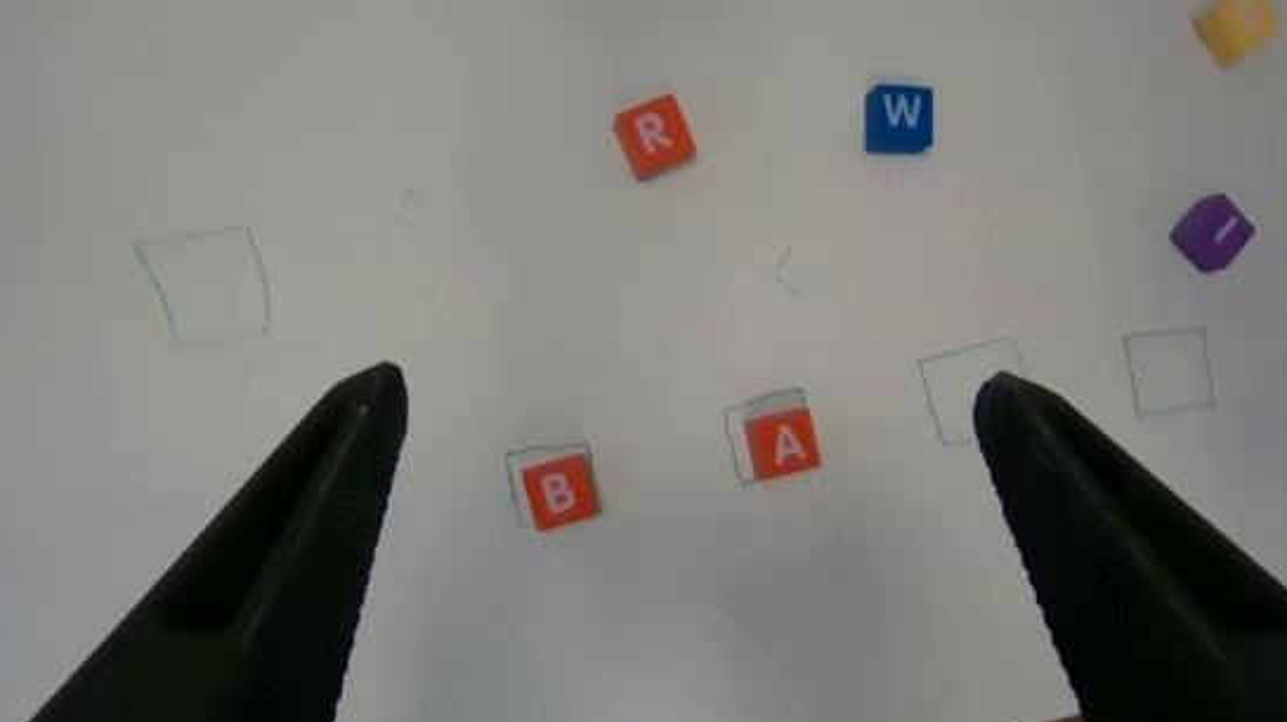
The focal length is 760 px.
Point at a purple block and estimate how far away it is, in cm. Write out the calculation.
Position in the image: (1214, 232)
Edges: (1190, 209), (1236, 256)
Apparent size = sqrt((1236 - 1190)^2 + (256 - 209)^2) = 66 px
True size: about 3.6 cm
Depth = focal length * true size / apparent size = 760 * 3.6 / 66 = 41.5 cm
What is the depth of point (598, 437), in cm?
37.3
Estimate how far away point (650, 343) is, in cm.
37.6
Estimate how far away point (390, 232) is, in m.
0.357
